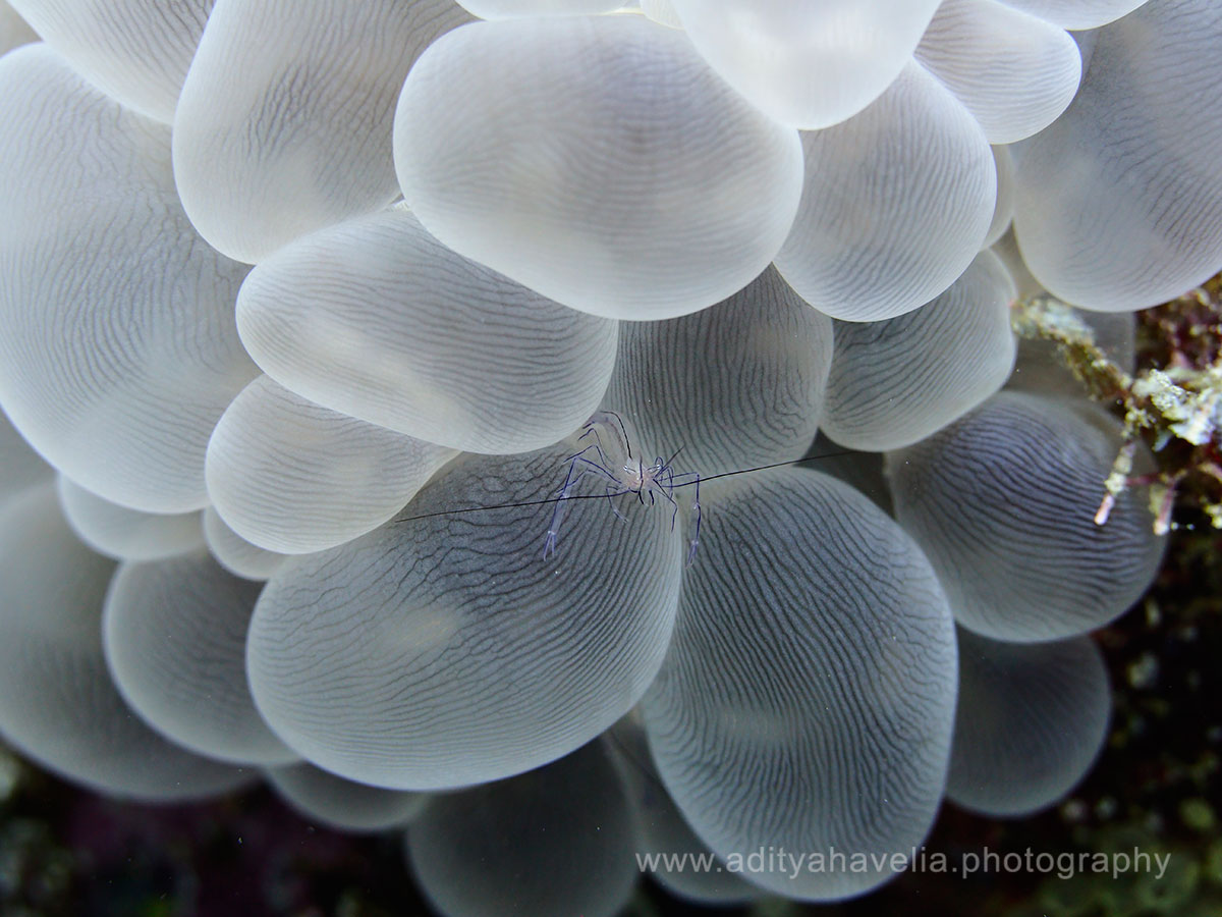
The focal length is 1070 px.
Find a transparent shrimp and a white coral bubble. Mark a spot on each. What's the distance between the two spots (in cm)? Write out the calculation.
Transparent shrimp: pixel (622, 478), depth ≈ 5.2 cm
White coral bubble: pixel (466, 629), depth ≈ 5.1 cm
Offset in the image plane ≈ 1.0 cm
Depth offset = 5.2 − 5.1 = 0.1 cm
Total distance = √(offset in the image plane² + depth offset²) = √(1.0² + 0.1²) = 1.0 cm
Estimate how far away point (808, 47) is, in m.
0.04
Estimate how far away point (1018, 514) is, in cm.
5.8
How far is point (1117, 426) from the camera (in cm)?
6.2
